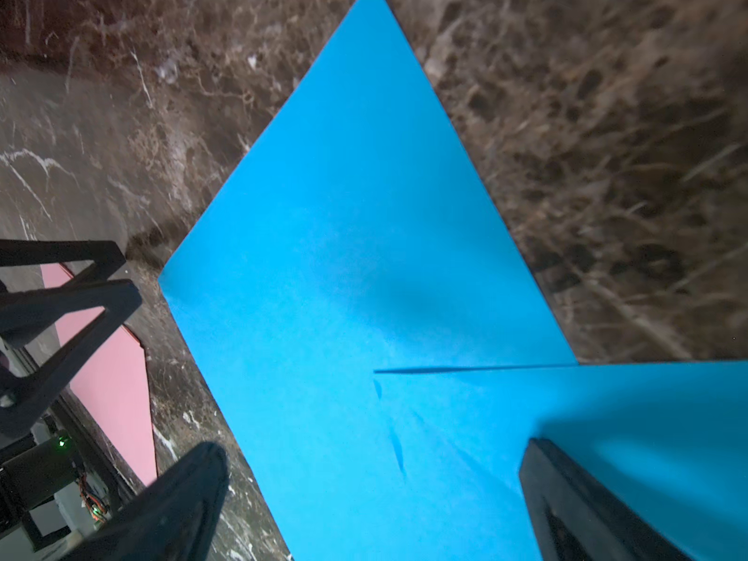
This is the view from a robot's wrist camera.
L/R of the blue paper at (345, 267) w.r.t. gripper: left
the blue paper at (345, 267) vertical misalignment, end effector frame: up 3.8 centimetres
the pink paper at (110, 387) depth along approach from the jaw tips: 16.1 centimetres
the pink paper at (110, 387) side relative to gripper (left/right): left
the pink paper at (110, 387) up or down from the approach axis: down
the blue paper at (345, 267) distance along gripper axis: 4.4 centimetres
